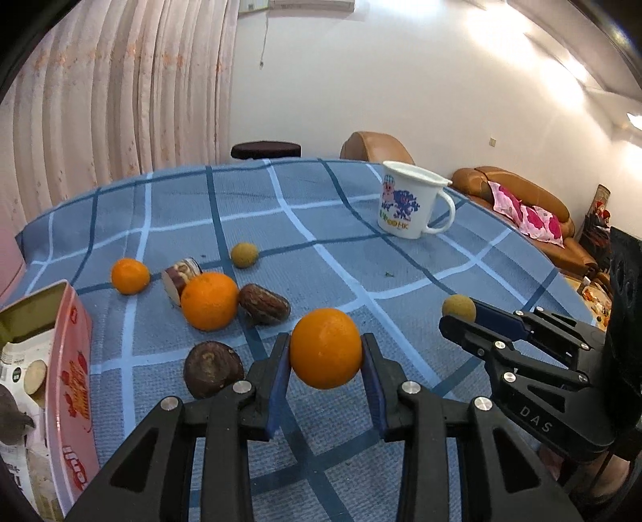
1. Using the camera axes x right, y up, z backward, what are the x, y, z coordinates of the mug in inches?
(4.5, 4.5, -11.6)
